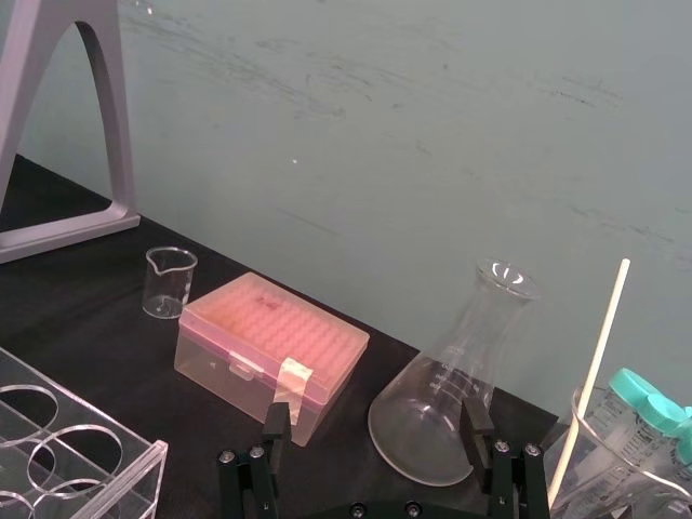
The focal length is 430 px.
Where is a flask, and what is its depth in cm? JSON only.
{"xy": [438, 401], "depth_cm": 27.2}
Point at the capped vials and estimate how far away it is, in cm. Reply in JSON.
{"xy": [648, 403], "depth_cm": 24.6}
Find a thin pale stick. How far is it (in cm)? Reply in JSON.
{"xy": [595, 358], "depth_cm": 28.0}
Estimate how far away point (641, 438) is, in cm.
25.1
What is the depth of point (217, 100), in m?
0.699
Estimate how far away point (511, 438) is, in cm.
35.6
